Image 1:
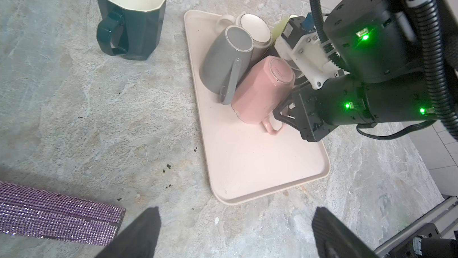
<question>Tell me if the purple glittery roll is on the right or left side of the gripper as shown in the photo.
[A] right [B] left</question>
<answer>[B]</answer>
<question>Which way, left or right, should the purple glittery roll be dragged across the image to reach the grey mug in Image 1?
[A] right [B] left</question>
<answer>[A]</answer>
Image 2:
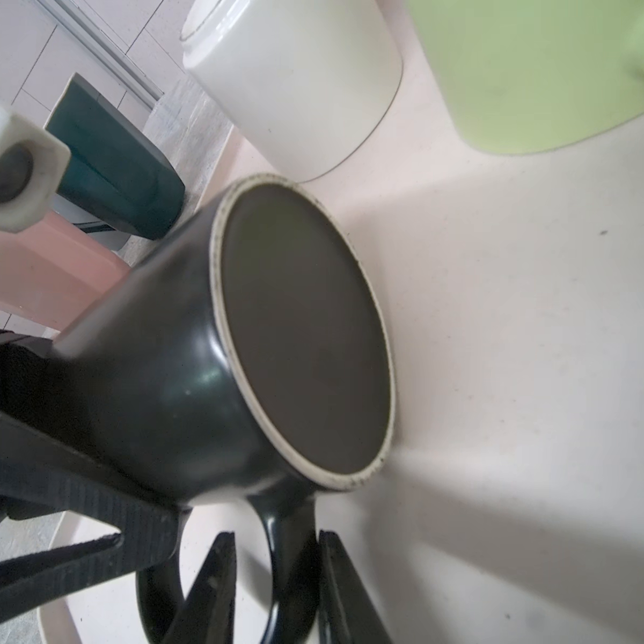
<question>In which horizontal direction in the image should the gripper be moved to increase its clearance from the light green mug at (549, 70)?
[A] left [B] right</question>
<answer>[A]</answer>
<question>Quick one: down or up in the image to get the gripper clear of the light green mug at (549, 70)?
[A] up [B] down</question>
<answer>[B]</answer>
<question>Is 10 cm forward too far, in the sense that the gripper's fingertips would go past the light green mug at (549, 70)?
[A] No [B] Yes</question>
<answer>[B]</answer>
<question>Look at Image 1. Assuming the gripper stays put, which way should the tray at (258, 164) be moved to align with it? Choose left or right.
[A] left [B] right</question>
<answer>[A]</answer>
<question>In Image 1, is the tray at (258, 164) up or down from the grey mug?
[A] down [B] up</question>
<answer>[A]</answer>
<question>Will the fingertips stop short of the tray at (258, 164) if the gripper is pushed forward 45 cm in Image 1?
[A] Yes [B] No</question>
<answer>[B]</answer>
